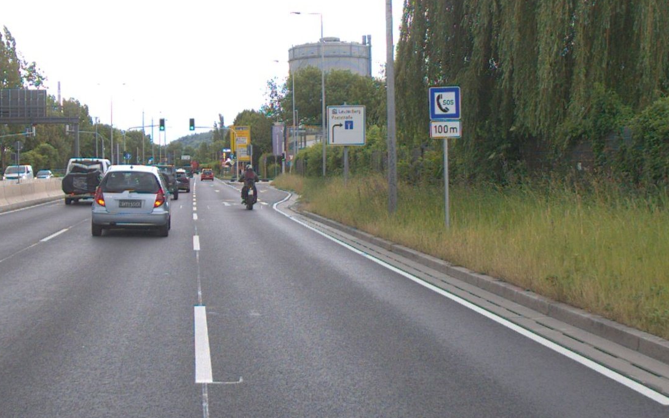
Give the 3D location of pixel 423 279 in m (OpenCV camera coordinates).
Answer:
(1.26, 0.96, 14.37)

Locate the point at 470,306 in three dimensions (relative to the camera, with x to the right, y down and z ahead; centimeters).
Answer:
(155, 107, 1161)

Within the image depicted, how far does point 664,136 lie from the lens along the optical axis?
1840 cm

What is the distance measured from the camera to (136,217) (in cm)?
2143

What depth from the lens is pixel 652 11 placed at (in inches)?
887

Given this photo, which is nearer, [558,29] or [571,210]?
[571,210]

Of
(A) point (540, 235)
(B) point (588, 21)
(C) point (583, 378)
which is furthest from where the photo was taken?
(B) point (588, 21)

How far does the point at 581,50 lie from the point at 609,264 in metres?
11.9

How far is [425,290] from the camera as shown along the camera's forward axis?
1313 cm

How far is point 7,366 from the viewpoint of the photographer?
7710 mm

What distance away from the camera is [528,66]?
78.8ft

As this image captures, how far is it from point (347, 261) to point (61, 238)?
303 inches

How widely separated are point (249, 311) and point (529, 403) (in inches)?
186

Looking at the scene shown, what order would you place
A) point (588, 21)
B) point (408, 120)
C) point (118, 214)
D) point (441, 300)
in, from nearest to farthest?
point (441, 300) → point (118, 214) → point (588, 21) → point (408, 120)

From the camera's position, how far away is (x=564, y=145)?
76.7ft

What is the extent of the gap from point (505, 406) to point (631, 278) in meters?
4.11

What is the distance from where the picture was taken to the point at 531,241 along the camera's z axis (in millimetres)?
13929

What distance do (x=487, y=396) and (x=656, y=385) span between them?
4.54ft

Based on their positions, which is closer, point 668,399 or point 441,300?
point 668,399

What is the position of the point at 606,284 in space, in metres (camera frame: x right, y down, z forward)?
(2.80, 0.74, 10.55)

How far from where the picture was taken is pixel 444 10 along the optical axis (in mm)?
26362

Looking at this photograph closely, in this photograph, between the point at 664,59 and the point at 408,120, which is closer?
the point at 664,59

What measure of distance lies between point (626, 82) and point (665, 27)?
4.80ft
